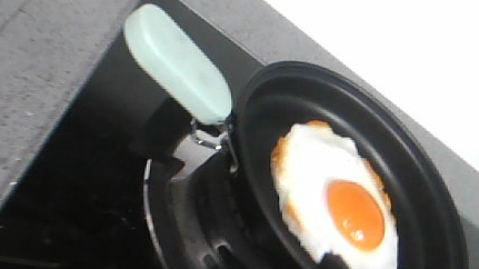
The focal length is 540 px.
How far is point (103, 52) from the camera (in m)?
0.380
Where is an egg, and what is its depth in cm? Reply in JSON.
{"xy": [333, 200], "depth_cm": 30.5}
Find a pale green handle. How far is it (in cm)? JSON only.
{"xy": [158, 43], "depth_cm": 22.2}
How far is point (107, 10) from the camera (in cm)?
40.9
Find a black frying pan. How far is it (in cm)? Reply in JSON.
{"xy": [289, 93], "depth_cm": 34.6}
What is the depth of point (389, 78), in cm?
57.0
